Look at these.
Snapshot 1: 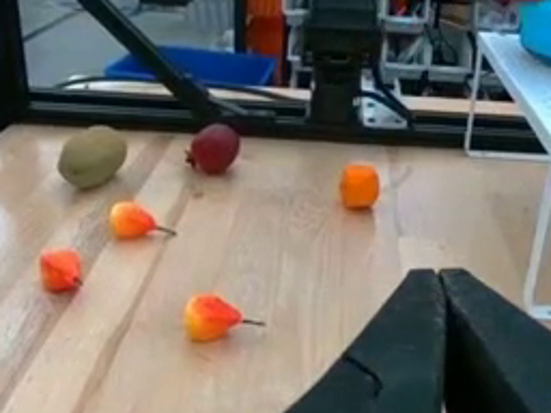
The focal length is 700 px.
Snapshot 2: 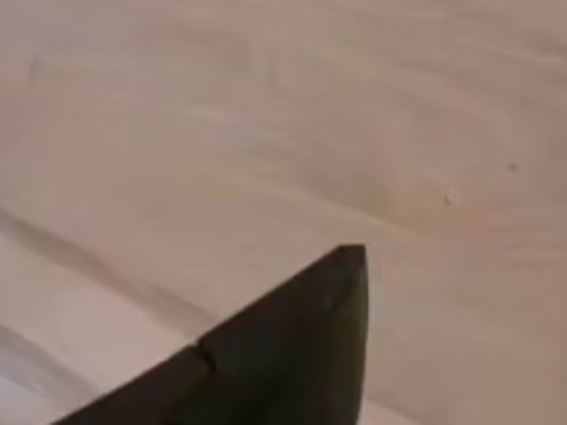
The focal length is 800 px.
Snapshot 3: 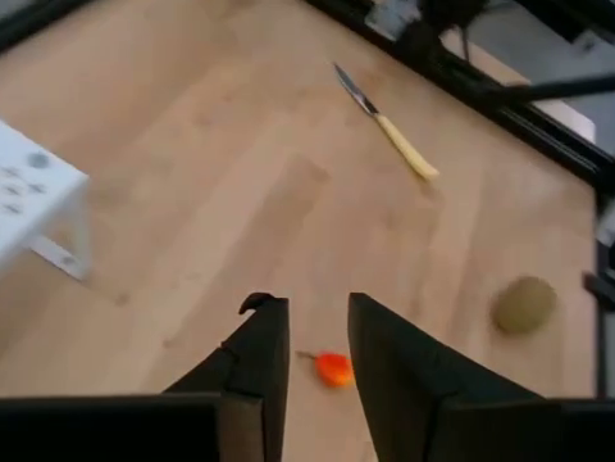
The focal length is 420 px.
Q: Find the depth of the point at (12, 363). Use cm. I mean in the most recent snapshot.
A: 27.7 centimetres
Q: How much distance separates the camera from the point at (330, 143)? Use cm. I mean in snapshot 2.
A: 20.4 centimetres
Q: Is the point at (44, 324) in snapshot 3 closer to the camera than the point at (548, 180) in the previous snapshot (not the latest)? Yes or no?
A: No
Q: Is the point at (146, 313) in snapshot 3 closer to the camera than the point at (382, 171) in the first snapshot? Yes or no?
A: Yes
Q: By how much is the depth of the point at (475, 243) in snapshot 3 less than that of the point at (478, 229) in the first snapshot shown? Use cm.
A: 8.3 centimetres
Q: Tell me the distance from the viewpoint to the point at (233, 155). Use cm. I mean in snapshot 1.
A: 69.8 centimetres
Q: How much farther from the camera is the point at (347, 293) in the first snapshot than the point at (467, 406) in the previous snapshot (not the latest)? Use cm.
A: 31.9 centimetres
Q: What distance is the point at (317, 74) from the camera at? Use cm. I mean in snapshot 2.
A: 20.0 centimetres
